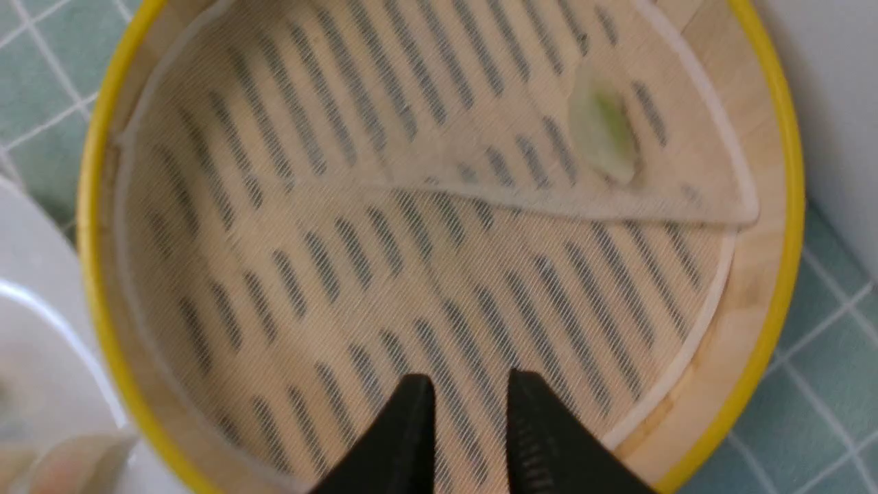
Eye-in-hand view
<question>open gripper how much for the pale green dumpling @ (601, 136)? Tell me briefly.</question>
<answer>The pale green dumpling @ (601, 136): about 0.025m.</answer>
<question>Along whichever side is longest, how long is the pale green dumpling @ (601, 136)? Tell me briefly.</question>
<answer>close to 0.054m</answer>
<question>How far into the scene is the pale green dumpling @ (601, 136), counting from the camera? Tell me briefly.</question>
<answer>Estimated at 0.265m.</answer>
